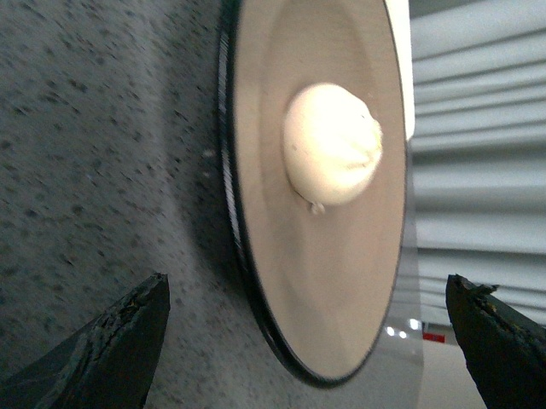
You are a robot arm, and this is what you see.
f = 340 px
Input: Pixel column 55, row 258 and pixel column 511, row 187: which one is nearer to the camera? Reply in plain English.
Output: Pixel column 55, row 258, I think.
